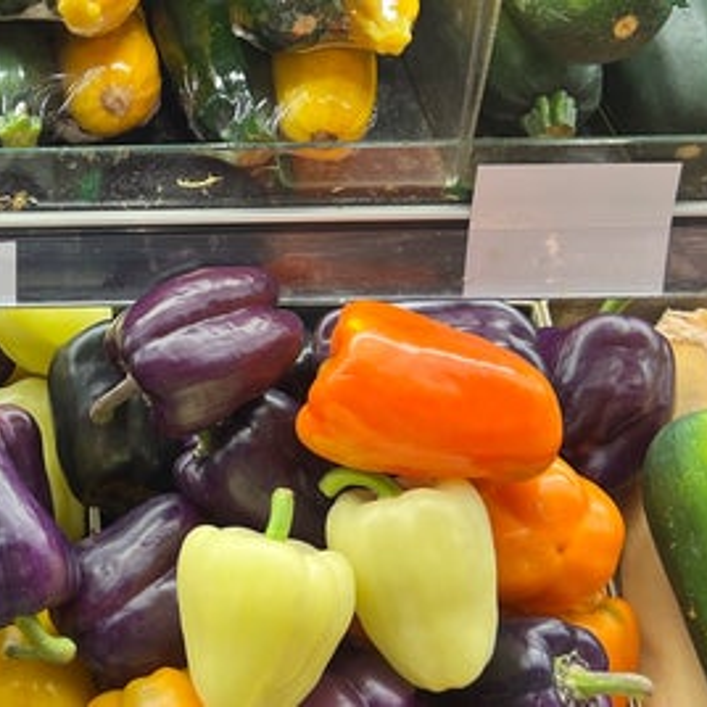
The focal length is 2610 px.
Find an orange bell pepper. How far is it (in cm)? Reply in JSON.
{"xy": [428, 399], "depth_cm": 102.7}
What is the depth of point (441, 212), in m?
1.039
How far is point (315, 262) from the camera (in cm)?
105.9
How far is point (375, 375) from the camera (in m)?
1.029
